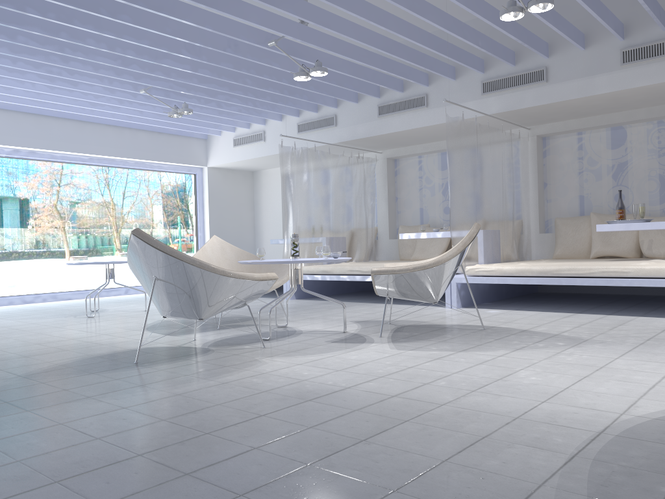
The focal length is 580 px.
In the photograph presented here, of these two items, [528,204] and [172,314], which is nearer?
[172,314]

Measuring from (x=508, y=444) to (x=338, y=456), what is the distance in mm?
523

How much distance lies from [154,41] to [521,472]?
4.87m

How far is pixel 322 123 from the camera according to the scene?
7795 millimetres

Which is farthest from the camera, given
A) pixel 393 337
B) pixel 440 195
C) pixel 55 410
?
pixel 440 195

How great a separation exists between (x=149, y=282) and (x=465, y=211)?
336 cm

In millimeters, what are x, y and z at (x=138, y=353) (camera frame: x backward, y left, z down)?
(-3241, 1091, 583)

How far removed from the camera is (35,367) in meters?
3.19

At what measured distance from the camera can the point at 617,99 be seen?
225 inches

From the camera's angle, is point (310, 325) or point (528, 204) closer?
point (310, 325)

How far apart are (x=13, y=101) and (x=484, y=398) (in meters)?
6.81

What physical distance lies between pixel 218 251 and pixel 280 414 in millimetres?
3218

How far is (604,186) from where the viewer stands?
21.7 ft

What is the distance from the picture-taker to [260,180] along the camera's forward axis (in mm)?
10130

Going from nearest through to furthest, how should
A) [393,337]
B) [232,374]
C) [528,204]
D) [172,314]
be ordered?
[232,374], [172,314], [393,337], [528,204]

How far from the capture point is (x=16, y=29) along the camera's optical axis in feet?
16.3

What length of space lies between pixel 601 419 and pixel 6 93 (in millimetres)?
6881

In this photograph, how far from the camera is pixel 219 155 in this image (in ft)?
30.4

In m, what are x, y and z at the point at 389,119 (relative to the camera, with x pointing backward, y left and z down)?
(-7.10, -0.70, -1.60)

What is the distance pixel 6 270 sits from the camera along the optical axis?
28.8 ft

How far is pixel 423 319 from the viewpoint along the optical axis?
15.5ft

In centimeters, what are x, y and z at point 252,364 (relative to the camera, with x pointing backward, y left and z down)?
(-308, 43, 62)

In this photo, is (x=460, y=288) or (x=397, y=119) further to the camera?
(x=397, y=119)
